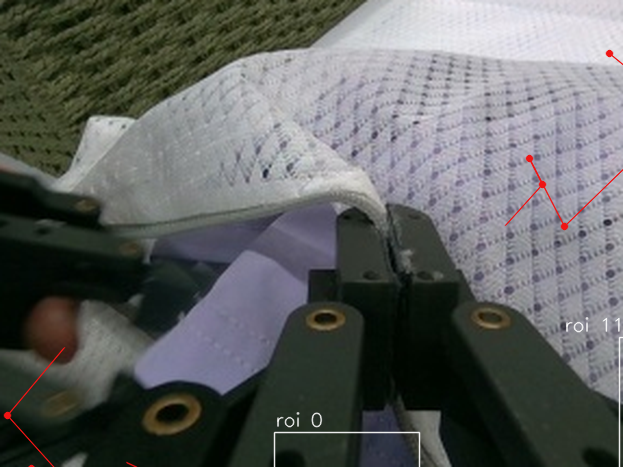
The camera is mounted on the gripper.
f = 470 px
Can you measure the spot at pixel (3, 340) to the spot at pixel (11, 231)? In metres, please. roughly 0.033m
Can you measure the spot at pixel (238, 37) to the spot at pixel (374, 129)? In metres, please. roughly 0.194m
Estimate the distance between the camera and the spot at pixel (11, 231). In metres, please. roughly 0.132m
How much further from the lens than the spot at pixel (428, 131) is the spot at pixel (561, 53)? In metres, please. roughly 0.129m
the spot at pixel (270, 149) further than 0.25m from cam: nope
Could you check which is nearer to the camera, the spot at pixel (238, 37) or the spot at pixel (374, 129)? the spot at pixel (374, 129)
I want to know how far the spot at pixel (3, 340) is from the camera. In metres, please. roughly 0.141m
